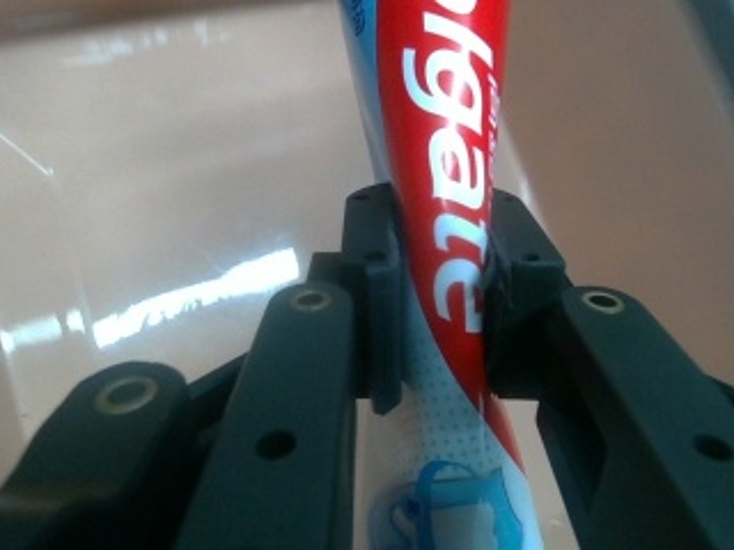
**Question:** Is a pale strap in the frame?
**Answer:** no

**Question:** Of the spot at 303,56 and the spot at 466,72, which one is farther from the camera?
**Answer:** the spot at 303,56

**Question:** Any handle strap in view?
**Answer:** no

